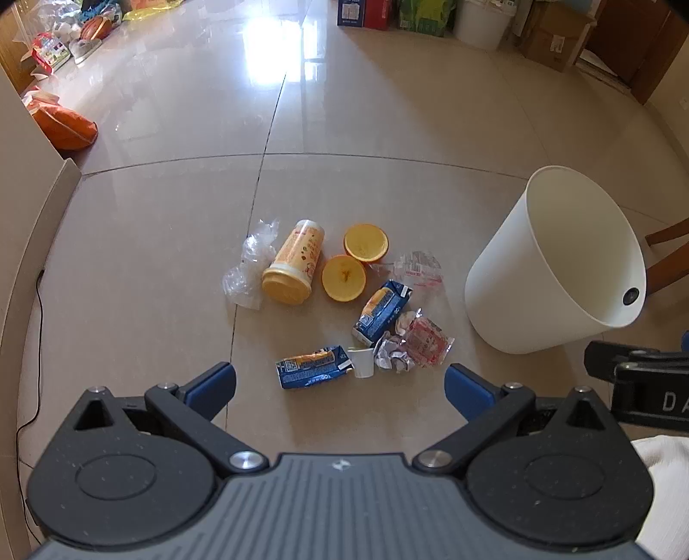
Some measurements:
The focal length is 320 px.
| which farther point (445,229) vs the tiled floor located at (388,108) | tiled floor located at (388,108) |
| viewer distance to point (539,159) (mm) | 674 |
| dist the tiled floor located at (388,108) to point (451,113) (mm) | 167 |
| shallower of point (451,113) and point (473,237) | point (473,237) |
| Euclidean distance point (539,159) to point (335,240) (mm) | 596 |
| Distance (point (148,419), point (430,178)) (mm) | 642 |
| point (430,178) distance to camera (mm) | 615 |
